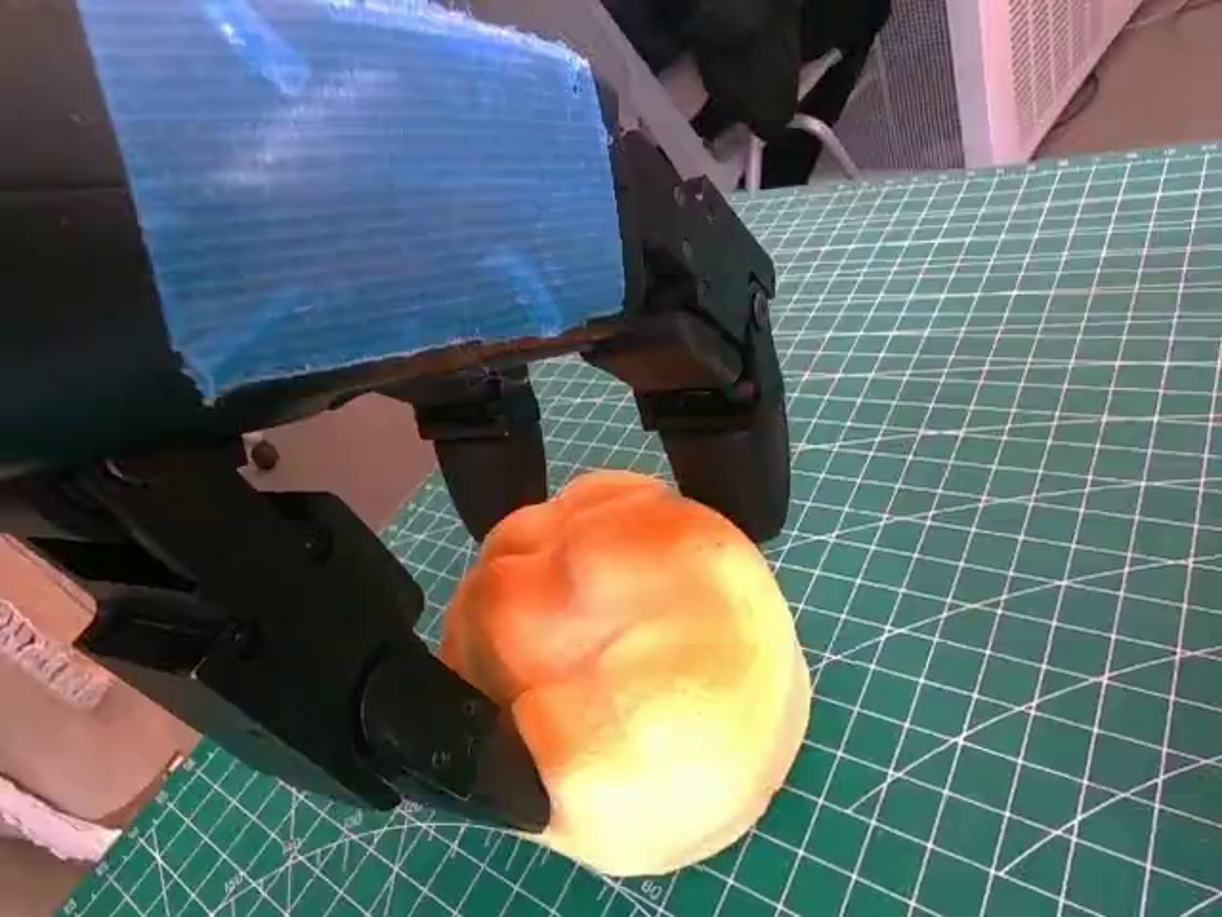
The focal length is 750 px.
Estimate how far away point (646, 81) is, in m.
1.054
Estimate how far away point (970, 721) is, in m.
0.136
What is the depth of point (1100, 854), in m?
0.115
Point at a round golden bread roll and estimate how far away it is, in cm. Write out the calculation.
Pixel: (617, 616)
Edges: (519, 731), (782, 595)
Size in pixels = sqrt((782 - 519)^2 + (731 - 595)^2) = 296 px
Physical size ≈ 4.9 cm
Depth = focal length * physical size / size in pixels = 750 * 4.9 / 296 = 12.4 cm
